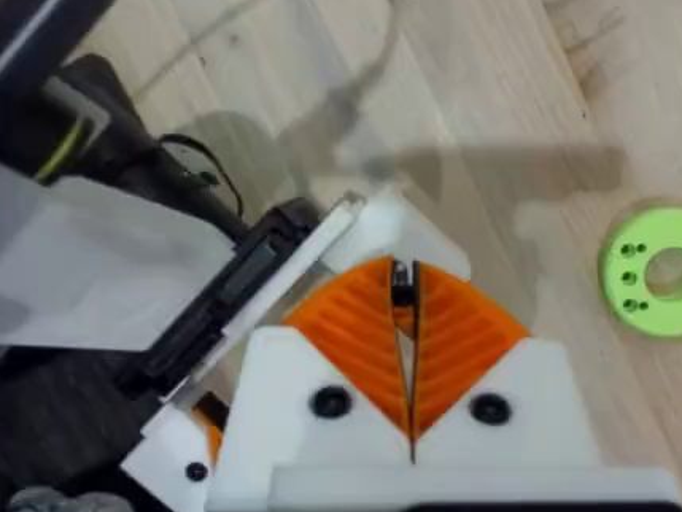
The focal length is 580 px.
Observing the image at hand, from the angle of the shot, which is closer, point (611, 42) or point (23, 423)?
point (611, 42)

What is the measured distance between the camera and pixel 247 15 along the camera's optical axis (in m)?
0.413

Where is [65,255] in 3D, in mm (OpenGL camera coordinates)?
(-82, 0, -184)

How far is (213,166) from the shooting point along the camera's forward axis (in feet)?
1.419

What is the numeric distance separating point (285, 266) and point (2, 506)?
5.397ft

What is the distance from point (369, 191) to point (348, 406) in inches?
11.49

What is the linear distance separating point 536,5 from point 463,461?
35.7 centimetres

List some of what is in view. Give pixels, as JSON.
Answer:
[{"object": "thin black screw", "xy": [398, 283]}]

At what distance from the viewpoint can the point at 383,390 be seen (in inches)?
5.53

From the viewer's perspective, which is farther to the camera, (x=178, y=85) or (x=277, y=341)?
(x=178, y=85)

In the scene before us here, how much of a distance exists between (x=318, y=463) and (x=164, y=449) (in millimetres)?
180

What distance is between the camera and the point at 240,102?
42.4 cm

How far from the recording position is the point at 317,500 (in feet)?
0.329

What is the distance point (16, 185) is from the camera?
0.514ft

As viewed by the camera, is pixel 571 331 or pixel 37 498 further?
pixel 37 498

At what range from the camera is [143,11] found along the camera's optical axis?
42.5cm

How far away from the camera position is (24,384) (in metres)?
1.459

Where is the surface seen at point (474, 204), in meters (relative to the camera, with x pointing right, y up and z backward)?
(0.095, 0.037, -0.406)
